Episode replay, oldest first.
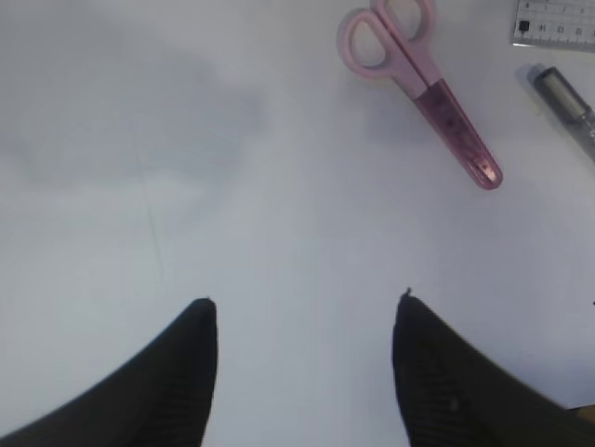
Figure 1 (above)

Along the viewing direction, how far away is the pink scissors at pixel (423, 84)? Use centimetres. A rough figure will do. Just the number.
24
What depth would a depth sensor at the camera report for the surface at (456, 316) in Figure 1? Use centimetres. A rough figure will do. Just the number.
27
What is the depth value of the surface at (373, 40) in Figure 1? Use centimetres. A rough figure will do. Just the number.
24
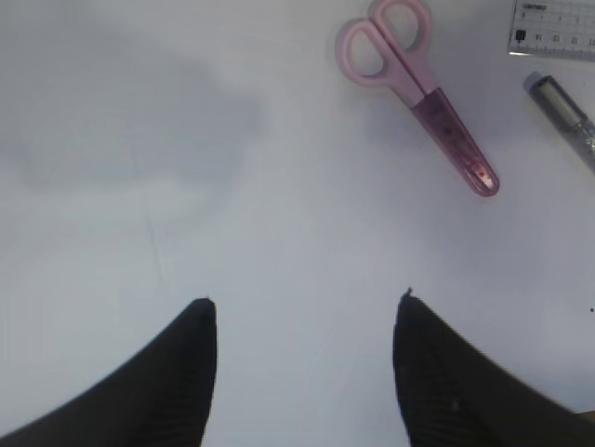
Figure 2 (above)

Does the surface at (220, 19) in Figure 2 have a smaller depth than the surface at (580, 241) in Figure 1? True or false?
True
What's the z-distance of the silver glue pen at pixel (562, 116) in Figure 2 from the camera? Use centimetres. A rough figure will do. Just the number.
25
